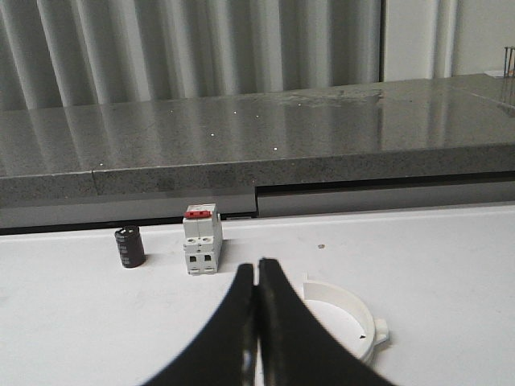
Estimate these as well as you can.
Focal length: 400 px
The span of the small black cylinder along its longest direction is 5.3 cm.
